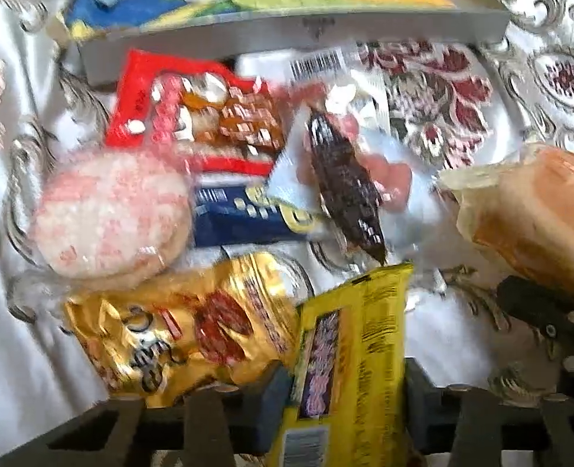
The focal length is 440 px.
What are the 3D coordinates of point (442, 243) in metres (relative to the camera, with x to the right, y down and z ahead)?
(0.086, 0.005, 0.237)

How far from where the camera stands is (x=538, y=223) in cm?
15.4

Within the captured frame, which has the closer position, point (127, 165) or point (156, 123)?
point (127, 165)

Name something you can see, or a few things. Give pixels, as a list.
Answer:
- yellow wafer packet (350, 378)

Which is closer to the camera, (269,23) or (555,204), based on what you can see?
(555,204)

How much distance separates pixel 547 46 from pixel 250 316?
1.220 ft

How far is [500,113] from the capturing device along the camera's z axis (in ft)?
0.998

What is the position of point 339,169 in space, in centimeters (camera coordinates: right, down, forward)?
(2.6, -3.2, 22.0)

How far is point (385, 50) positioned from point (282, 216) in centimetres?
17.8

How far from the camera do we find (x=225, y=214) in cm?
21.1

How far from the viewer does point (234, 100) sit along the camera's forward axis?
0.250 metres

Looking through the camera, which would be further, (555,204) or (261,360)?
(261,360)

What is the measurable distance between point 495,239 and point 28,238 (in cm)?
22.3

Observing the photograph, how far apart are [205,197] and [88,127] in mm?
127

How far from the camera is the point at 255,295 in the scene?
0.202 metres

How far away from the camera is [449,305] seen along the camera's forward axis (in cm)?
20.5

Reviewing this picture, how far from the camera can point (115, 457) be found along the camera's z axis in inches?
2.69

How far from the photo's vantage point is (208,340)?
179 millimetres
